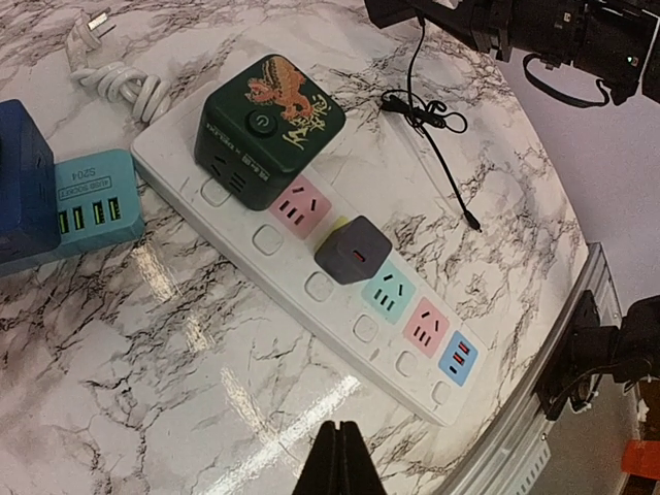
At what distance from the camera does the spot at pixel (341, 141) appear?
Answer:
The spot at pixel (341, 141) sits about 0.27 metres away.
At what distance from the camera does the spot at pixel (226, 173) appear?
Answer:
The spot at pixel (226, 173) sits about 0.17 metres away.
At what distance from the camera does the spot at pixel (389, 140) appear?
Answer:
The spot at pixel (389, 140) sits about 0.30 metres away.
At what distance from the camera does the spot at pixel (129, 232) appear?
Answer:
The spot at pixel (129, 232) sits about 0.18 metres away.
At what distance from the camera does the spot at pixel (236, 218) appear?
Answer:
The spot at pixel (236, 218) sits about 0.19 metres away.
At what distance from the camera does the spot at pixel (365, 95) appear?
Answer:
The spot at pixel (365, 95) sits about 0.30 metres away.
